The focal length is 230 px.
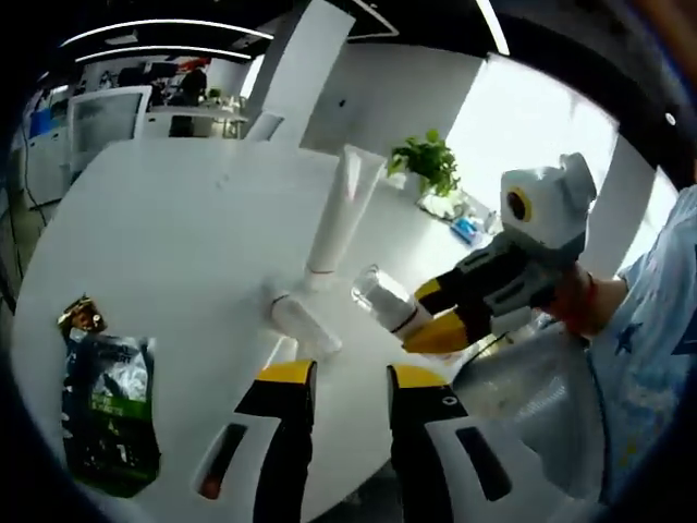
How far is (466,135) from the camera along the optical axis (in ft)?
6.880

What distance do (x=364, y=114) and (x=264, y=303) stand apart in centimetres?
336.7

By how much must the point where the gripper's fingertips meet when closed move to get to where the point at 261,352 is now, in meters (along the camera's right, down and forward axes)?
(-0.070, 0.022, 0.041)

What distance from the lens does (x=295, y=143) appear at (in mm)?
2896

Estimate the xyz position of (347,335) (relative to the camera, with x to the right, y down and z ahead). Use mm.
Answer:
(-6, 87, 267)

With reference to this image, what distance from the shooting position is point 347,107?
2946 millimetres

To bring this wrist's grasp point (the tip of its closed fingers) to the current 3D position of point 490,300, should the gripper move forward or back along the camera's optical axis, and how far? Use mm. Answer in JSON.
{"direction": "forward", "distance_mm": 20}

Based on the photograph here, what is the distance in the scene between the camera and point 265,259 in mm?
317

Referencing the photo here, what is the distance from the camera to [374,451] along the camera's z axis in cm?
15.7

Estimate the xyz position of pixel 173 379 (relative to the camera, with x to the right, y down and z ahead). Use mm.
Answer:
(-155, 102, 135)

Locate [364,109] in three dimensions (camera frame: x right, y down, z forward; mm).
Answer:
(166, -2191, 2814)

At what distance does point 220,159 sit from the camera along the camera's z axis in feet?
1.956

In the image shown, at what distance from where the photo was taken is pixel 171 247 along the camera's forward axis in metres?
0.250

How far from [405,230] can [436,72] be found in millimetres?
2853

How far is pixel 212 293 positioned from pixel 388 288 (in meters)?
0.200

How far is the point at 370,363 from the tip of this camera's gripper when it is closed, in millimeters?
138

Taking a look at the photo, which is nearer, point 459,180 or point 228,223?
point 228,223

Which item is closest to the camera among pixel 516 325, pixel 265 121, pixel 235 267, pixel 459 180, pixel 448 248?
pixel 516 325

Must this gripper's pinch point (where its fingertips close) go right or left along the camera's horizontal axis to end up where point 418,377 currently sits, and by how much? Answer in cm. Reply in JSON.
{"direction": "right", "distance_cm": 3.1}

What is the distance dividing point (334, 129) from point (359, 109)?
20.69 inches

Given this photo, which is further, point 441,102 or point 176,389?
point 441,102

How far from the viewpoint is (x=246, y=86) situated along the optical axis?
338.3cm

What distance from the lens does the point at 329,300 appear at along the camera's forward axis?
11.98 inches

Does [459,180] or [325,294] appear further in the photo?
[459,180]

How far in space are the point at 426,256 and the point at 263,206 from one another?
1.317 feet

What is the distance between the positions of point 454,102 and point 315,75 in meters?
1.799

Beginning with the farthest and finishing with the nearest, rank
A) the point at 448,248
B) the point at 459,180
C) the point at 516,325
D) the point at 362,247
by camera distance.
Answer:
the point at 459,180, the point at 448,248, the point at 362,247, the point at 516,325
